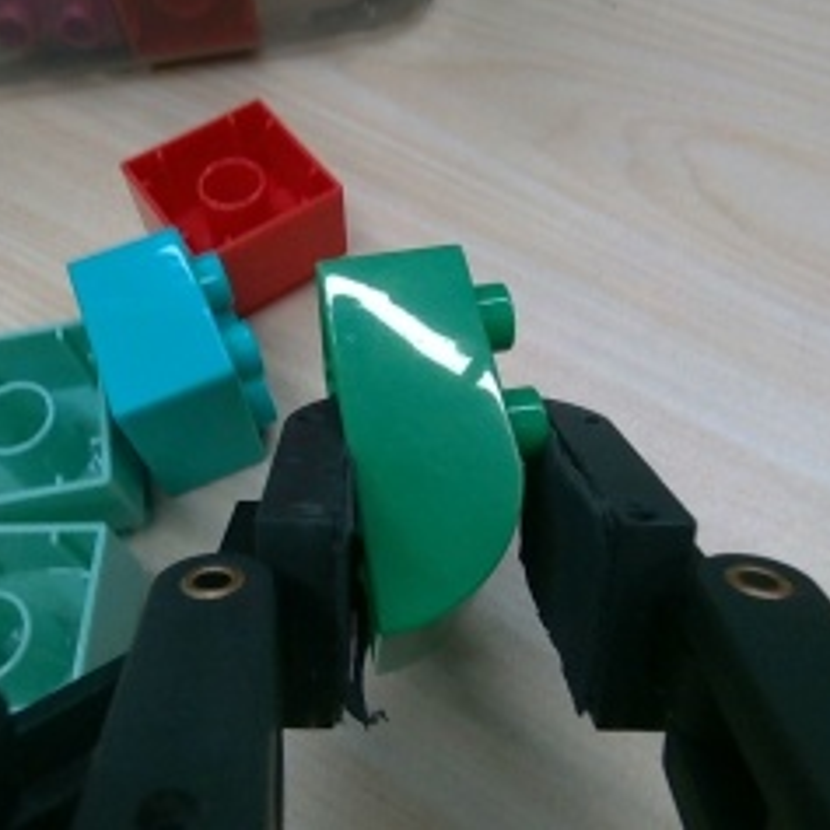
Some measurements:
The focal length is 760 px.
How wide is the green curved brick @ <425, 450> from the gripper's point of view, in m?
0.024 m.

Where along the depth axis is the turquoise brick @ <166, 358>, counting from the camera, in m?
0.115 m.

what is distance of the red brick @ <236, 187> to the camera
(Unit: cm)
15.1 cm.

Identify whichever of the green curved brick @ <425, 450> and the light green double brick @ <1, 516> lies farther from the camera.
The light green double brick.

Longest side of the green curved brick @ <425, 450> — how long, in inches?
1.6 in.

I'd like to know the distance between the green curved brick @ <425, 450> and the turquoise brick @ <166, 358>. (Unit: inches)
1.9 in.

